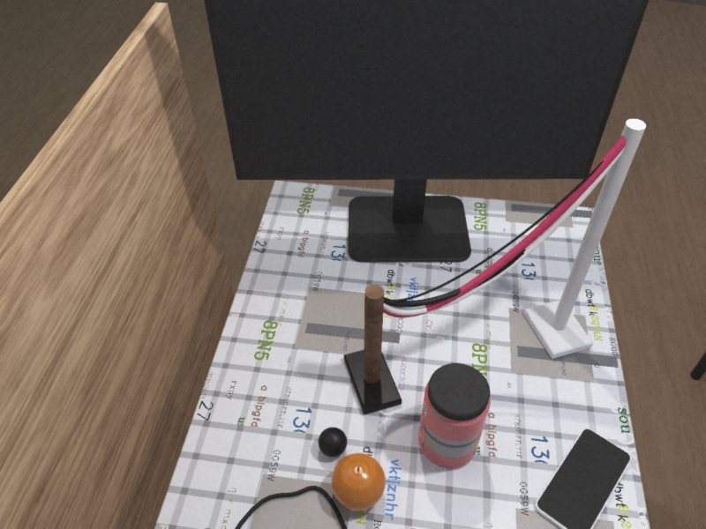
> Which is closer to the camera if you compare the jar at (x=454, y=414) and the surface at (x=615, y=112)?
the jar at (x=454, y=414)
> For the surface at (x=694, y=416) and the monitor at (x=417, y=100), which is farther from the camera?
the surface at (x=694, y=416)
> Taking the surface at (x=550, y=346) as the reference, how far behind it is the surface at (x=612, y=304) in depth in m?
around 0.955 m
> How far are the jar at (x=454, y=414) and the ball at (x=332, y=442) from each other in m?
around 0.183 m
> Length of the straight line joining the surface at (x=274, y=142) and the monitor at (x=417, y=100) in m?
around 0.239 m
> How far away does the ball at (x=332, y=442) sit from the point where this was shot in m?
around 0.845 m
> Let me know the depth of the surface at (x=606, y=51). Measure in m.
around 0.904 m
